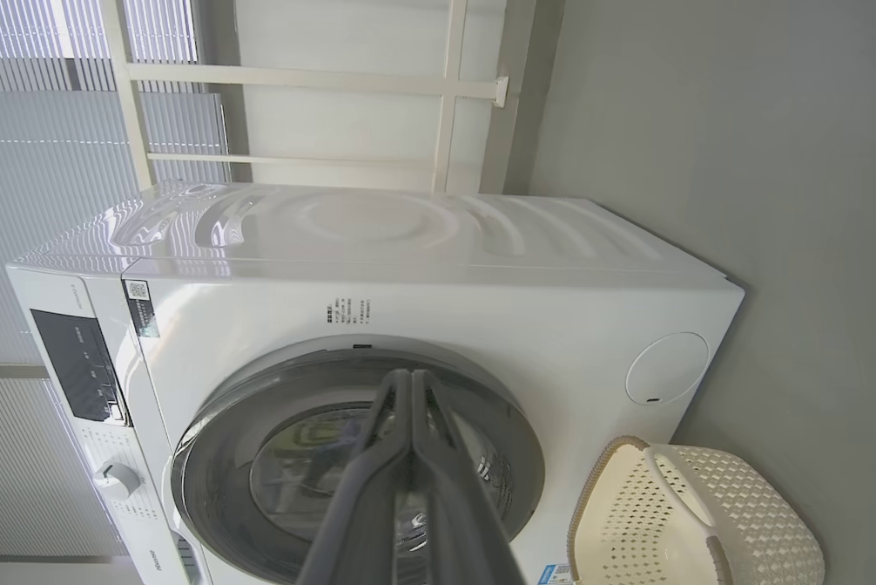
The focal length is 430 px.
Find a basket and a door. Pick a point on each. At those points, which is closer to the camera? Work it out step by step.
Basket: pixel (754, 524), depth ~ 37.7 cm
Door: pixel (224, 436), depth ~ 46.7 cm
Depths: 37.7 < 46.7
Closer: basket
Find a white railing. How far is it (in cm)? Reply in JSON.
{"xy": [312, 79], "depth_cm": 100.5}
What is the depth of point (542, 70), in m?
1.00
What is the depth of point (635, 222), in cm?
68.9
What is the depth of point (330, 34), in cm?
101.5
